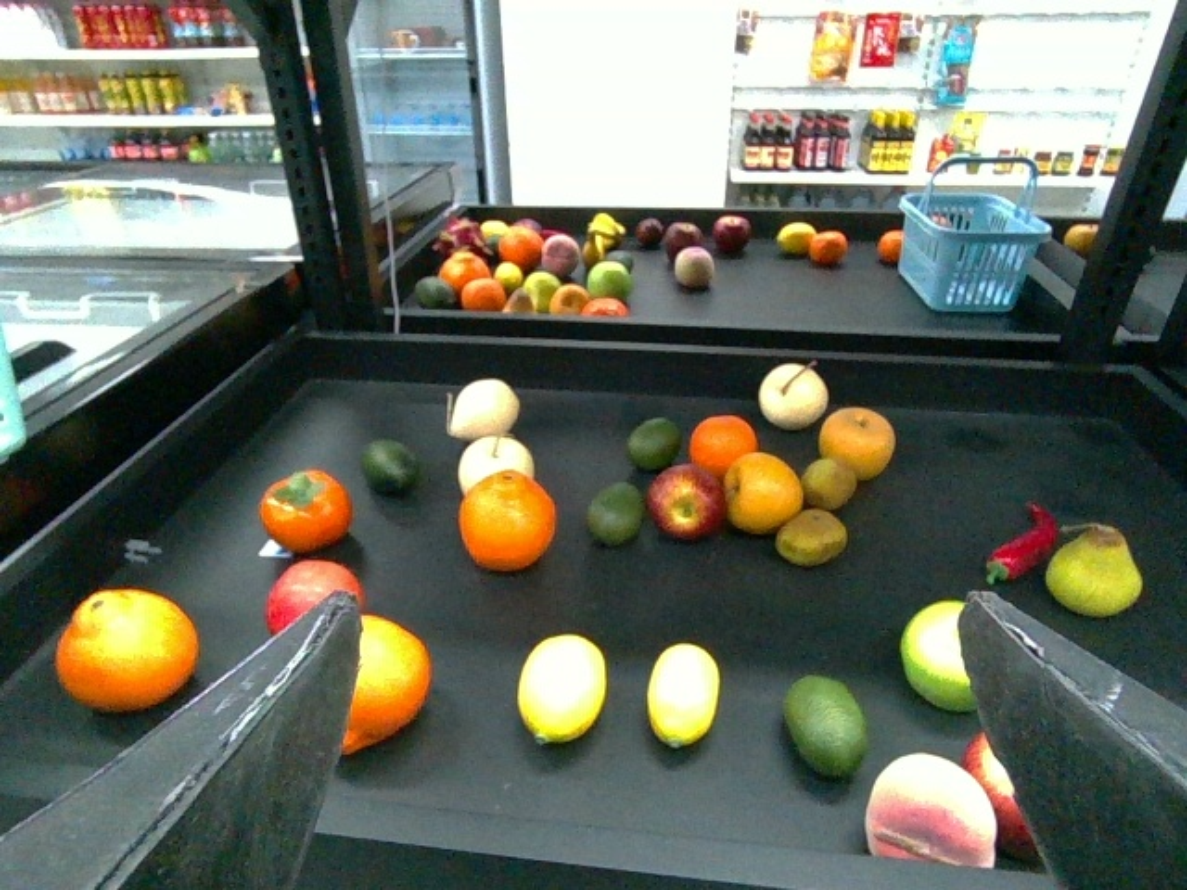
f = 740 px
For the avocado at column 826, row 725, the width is 2.2 inches.
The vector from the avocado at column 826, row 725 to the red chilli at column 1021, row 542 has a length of 13.6 inches.
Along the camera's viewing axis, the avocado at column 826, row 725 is 20.6 inches out.
